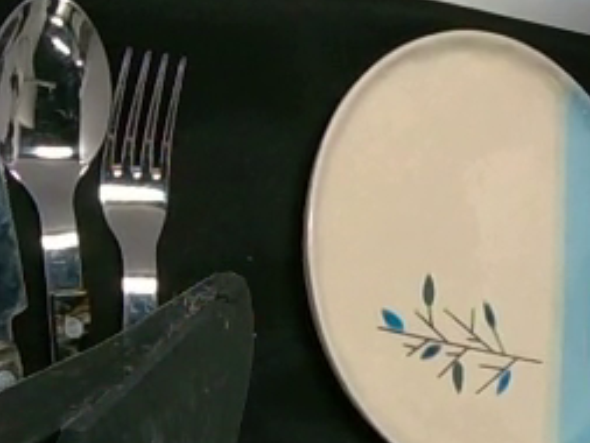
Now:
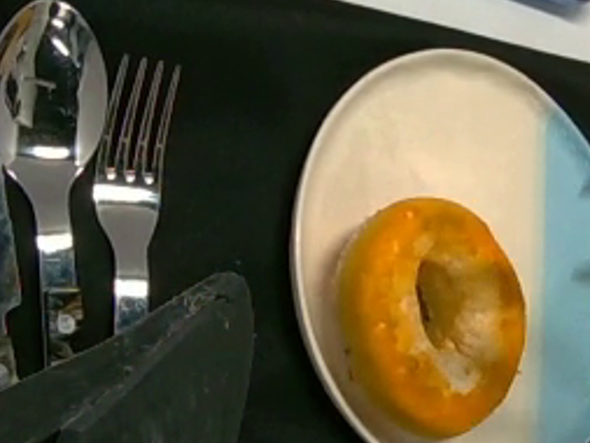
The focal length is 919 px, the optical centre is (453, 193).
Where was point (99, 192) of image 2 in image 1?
[105, 192]
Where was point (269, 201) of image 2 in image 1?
[280, 194]
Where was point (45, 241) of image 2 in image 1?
[51, 242]
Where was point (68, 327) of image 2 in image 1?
[76, 331]
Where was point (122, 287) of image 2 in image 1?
[130, 289]
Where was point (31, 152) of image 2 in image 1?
[34, 152]
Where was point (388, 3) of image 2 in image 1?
out of view
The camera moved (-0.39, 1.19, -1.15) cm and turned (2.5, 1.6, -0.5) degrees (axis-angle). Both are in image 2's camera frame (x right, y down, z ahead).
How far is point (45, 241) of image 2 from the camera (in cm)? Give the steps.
Match in image 1: (51, 242)
Lens distortion: small
Corrected for the turn = (51, 242) rotated by (-2.5, -1.6, 0.5) degrees = (18, 280)
Disparity in y = 280 − 241 = 39 px
Pixels from centre = 280 − 193 = 87 px
Depth = (focal length × move down − pixels from centre × move ahead) ÷ disparity = (919 × 1.19 − 87 × (-1.15)) ÷ 39 = (1093.61 − (-100.05)) ÷ 39 = 1193.66 ÷ 39 = 30.6 cm
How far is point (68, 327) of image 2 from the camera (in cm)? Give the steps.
Match in image 1: (76, 331)
Lens distortion: small
Corrected for the turn = (76, 331) rotated by (-2.5, -1.6, 0.5) degrees = (41, 371)
Disparity in y = 371 − 327 = 44 px
Pixels from centre = 371 − 193 = 178 px
Depth = (focal length × move down − pixels from centre × move ahead) ÷ disparity = (919 × 1.19 − 178 × (-1.15)) ÷ 44 = (1093.61 − (-204.7)) ÷ 44 = 1298.31 ÷ 44 = 29.5 cm
